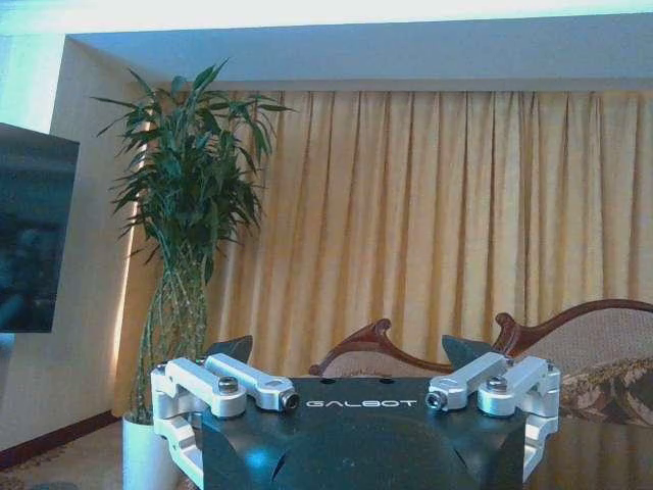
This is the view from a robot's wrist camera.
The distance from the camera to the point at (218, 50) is 221 cm.
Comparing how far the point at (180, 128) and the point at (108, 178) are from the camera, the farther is the point at (108, 178).
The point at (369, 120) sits 265 cm from the camera.
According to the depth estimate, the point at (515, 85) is 241 cm from the camera.
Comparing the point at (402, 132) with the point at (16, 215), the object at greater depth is the point at (402, 132).
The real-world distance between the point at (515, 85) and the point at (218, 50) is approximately 175 cm.
